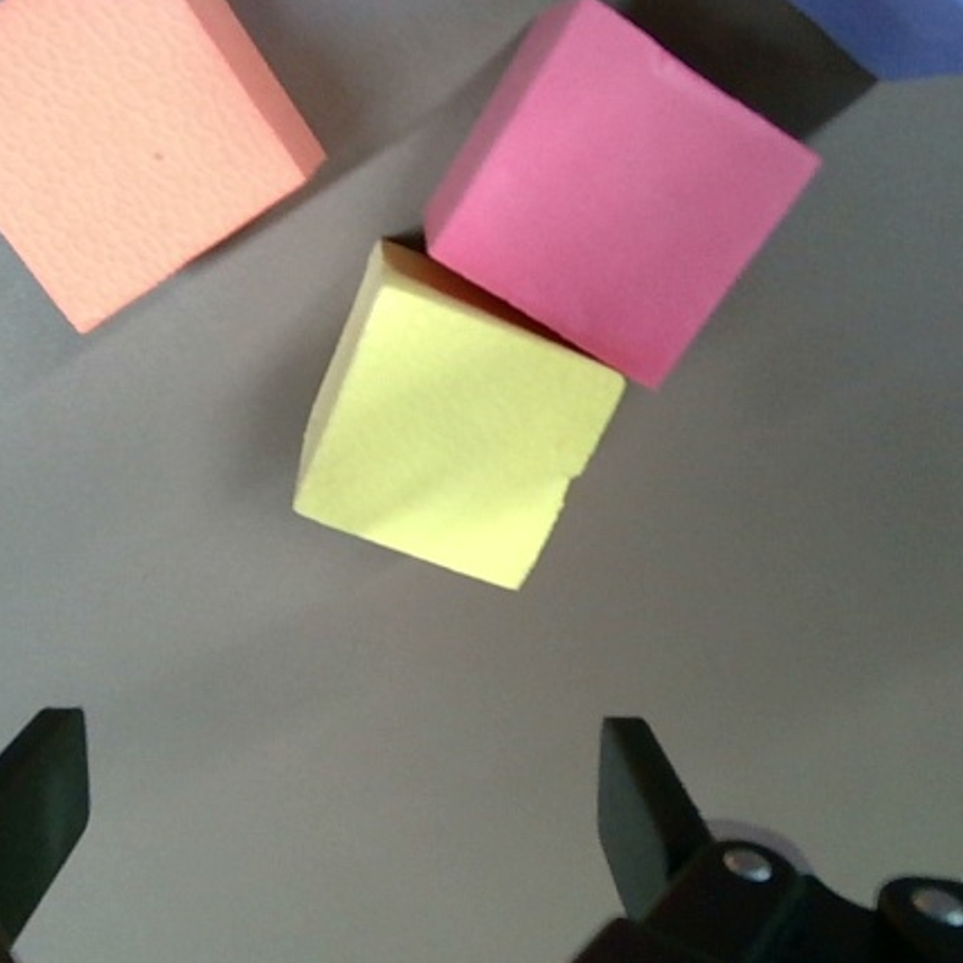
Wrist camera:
Query: If objects are stored in an array ordered by image column, with index 0 at the left, which gets the last index: the pink block at pixel (x=608, y=196) or the yellow block at pixel (x=453, y=428)?
Result: The pink block
Query: Working rightmost-first in the camera view, which should be grasped before the other, the pink block at pixel (x=608, y=196) or the yellow block at pixel (x=453, y=428)?
Result: The pink block
